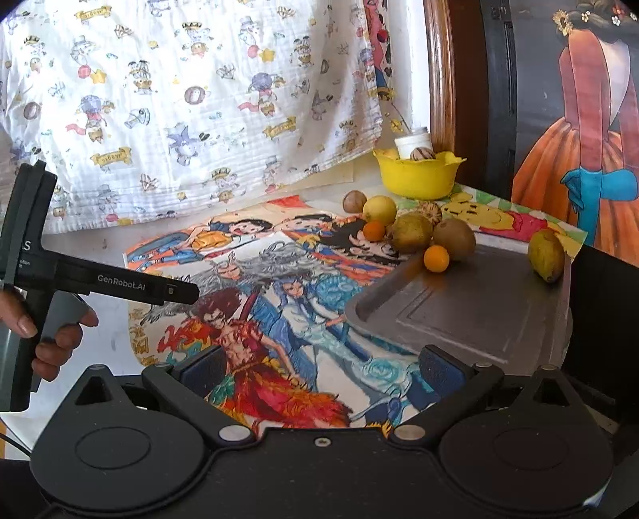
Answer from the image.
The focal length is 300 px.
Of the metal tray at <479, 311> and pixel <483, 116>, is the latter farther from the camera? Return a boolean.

True

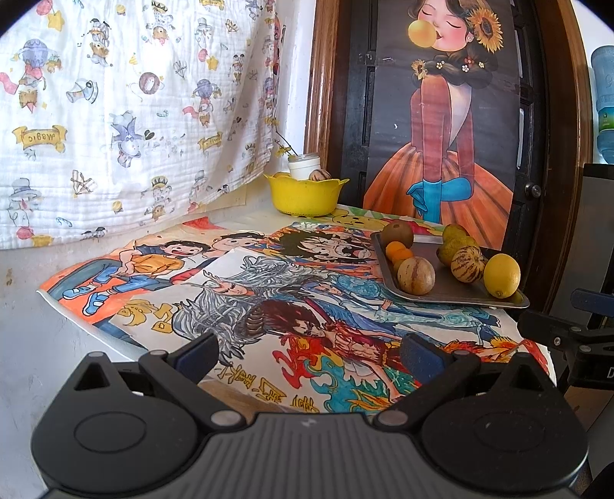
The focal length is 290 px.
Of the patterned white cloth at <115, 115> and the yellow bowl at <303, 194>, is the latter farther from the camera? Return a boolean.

True

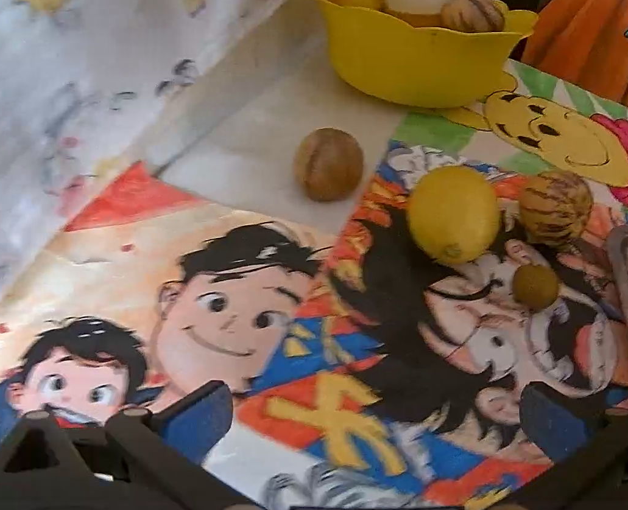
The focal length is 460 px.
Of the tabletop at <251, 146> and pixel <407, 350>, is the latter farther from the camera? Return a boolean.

False

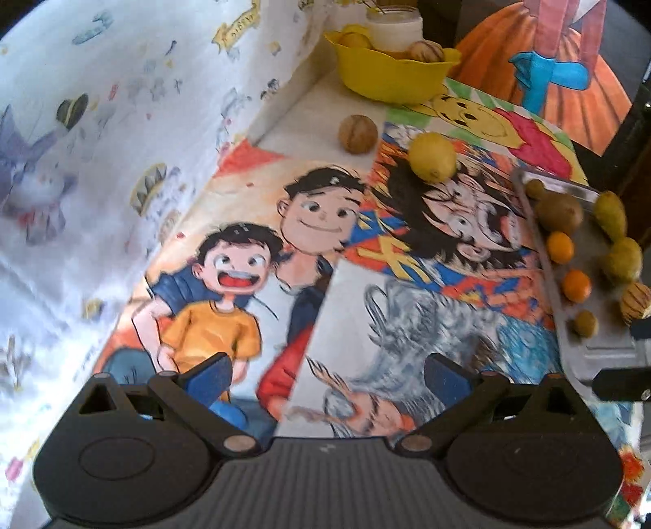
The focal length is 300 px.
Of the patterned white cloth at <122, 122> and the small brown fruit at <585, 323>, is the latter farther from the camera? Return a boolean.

True

